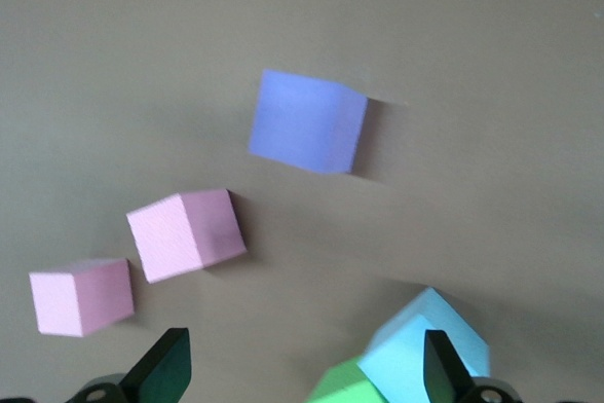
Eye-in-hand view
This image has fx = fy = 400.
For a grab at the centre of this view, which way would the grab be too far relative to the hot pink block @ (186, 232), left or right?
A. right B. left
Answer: A.
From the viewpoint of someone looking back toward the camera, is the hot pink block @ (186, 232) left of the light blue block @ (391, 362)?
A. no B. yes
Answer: A.
